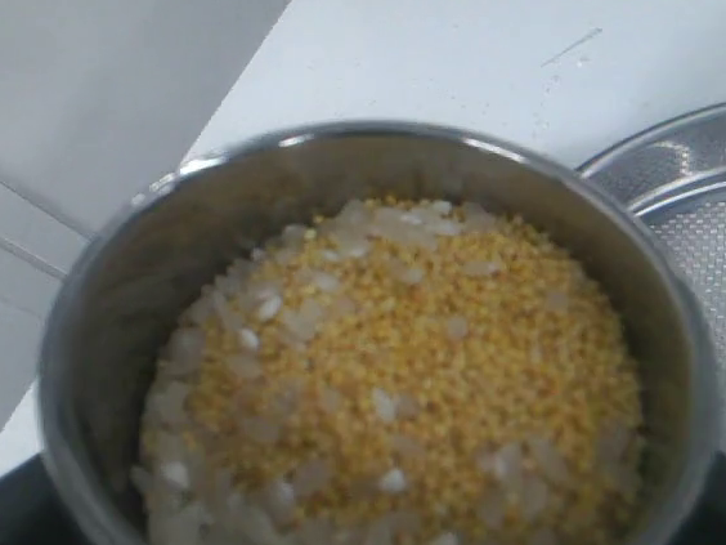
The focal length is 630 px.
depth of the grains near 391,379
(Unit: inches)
3.3 in
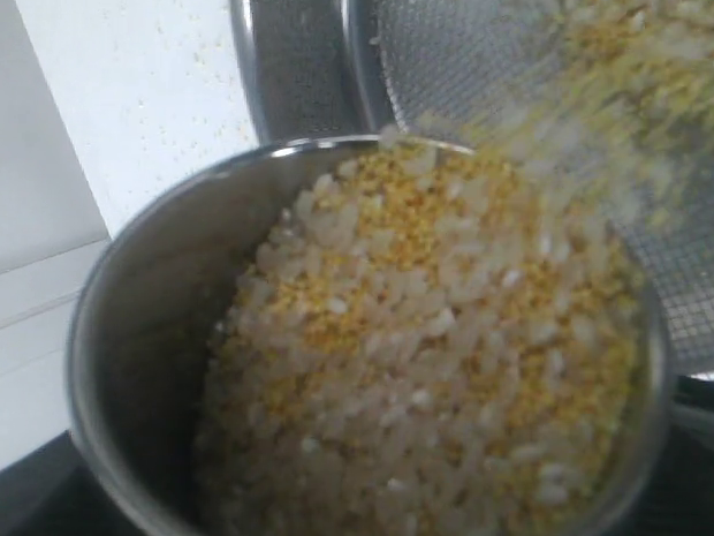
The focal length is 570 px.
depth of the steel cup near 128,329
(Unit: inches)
3.5 in
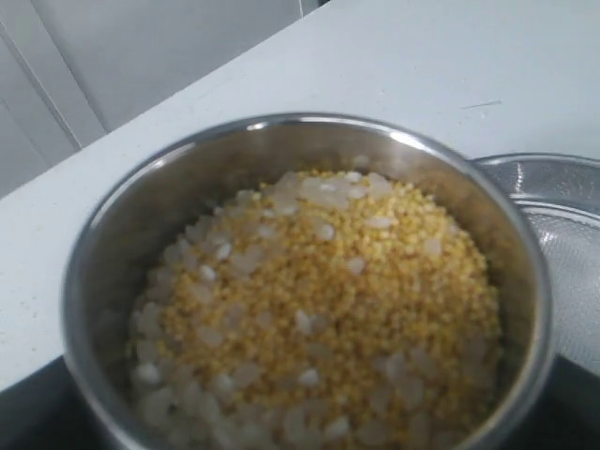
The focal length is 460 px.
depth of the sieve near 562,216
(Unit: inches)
12.1 in
